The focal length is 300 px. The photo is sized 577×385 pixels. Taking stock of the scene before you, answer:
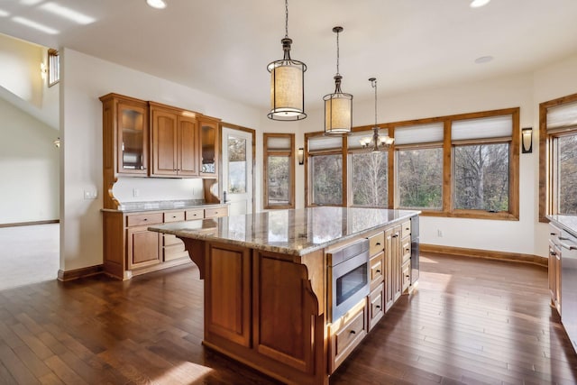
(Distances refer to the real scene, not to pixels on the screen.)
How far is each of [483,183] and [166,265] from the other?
17.2 ft

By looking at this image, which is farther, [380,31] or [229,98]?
[229,98]

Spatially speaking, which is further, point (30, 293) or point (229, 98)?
point (229, 98)

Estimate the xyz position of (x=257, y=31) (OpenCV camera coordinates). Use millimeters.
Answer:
(-341, -1771, 3289)

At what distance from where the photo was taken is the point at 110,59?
4.04 m

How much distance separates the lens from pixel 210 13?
2975mm

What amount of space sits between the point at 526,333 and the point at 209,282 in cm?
253

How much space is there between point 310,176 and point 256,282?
16.8 ft

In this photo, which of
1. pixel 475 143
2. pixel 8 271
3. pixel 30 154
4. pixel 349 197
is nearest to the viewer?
pixel 8 271

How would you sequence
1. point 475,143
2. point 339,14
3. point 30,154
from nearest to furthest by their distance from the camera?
point 339,14 → point 475,143 → point 30,154

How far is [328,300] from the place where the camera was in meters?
1.69

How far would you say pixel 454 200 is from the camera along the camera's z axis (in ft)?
17.3

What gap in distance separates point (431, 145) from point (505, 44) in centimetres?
199

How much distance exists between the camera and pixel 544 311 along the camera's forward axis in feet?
9.20

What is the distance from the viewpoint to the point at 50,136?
29.4 feet

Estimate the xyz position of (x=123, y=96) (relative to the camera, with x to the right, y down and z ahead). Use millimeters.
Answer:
(-2153, -1243, 3900)

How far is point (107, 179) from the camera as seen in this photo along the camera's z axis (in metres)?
4.02

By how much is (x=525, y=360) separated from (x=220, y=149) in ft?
17.0

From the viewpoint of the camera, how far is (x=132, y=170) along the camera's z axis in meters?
4.08

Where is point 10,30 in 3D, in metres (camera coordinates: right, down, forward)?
(-3.08, -1.80, 3.32)

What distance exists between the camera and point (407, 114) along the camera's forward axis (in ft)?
18.3

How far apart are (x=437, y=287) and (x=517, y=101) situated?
3.34 m

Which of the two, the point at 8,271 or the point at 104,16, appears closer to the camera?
the point at 104,16
